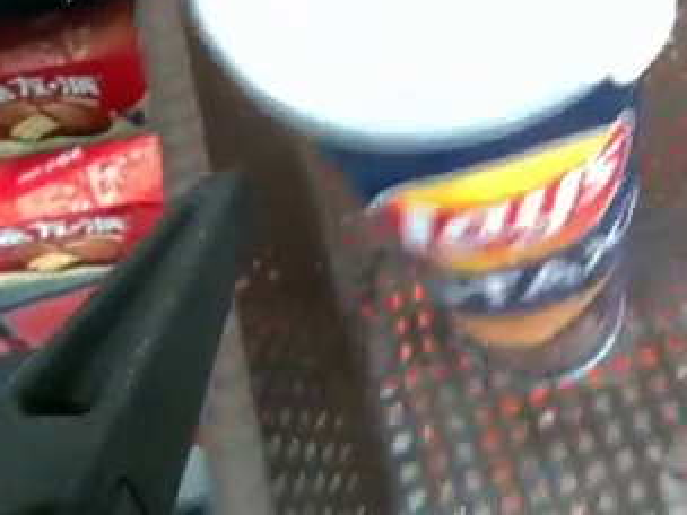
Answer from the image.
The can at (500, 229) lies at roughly 13.3 centimeters from the camera.
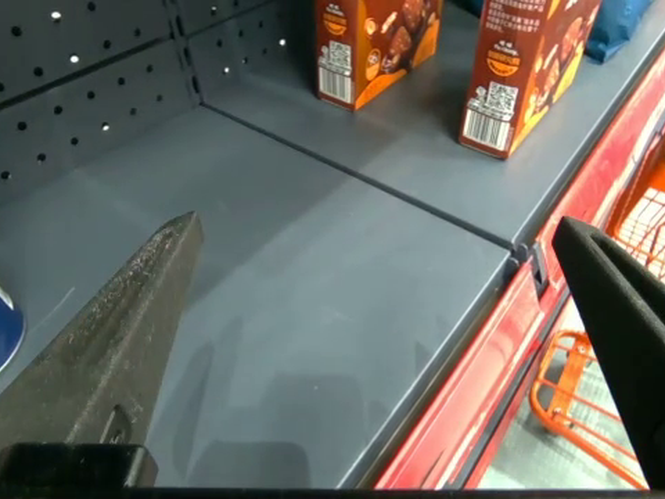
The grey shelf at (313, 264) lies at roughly 29.2 centimeters from the camera.
